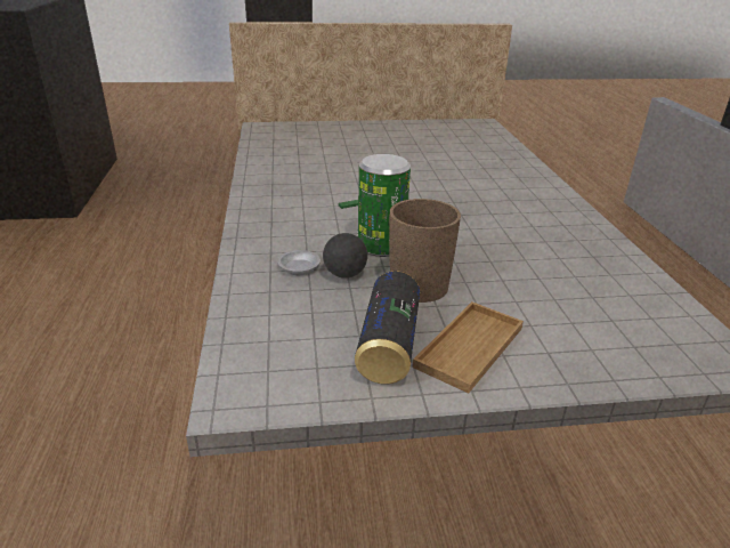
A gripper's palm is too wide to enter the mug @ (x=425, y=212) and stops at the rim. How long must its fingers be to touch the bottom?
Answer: 9.6 centimeters
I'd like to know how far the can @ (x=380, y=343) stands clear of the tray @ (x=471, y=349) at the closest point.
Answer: 0.5 centimeters
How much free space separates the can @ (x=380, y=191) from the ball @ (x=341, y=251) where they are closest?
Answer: 3.1 centimeters
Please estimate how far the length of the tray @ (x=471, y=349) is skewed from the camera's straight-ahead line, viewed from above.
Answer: 35 degrees
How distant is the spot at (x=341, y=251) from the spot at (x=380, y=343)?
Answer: 18.7 centimeters
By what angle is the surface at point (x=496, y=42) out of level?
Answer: 90 degrees
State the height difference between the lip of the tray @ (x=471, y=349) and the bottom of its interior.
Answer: 0.8 centimeters
